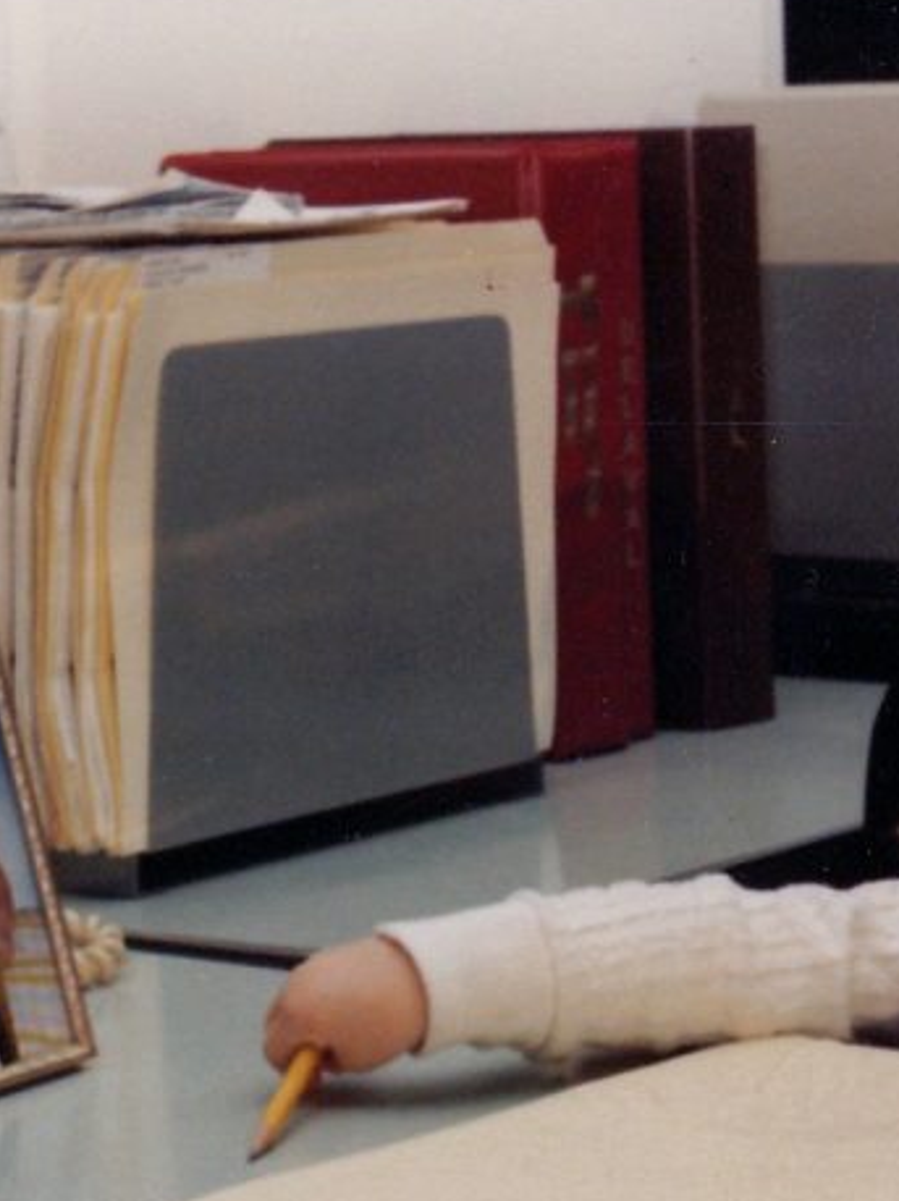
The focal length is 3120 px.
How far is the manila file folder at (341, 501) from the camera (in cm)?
173.2
